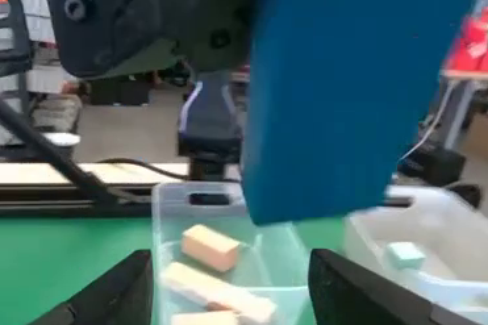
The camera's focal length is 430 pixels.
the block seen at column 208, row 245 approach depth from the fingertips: 0.324 m
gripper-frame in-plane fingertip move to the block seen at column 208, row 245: right by 0.010 m, down by 0.163 m
